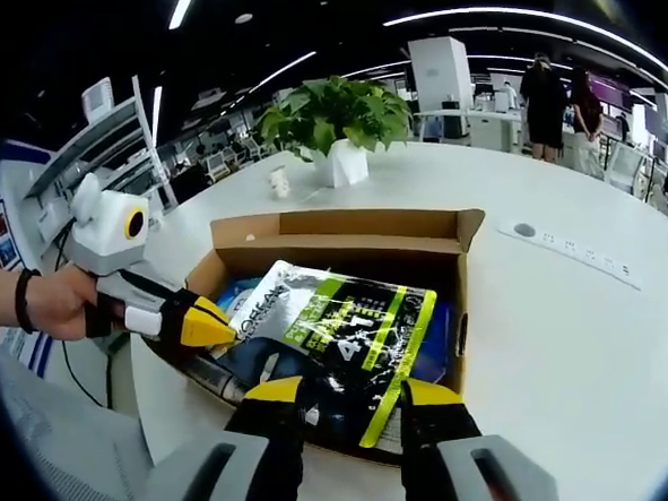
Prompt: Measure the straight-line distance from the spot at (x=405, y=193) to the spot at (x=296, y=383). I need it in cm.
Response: Approx. 47.3 cm

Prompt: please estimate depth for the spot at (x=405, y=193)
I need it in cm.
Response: Approx. 49.4 cm

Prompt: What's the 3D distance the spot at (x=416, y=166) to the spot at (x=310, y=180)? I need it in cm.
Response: Approx. 33.6 cm

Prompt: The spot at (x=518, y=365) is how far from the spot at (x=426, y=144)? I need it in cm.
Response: Approx. 97.9 cm

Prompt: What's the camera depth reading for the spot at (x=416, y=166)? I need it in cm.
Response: Approx. 64.7 cm

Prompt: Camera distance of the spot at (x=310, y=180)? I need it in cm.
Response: Approx. 75.3 cm

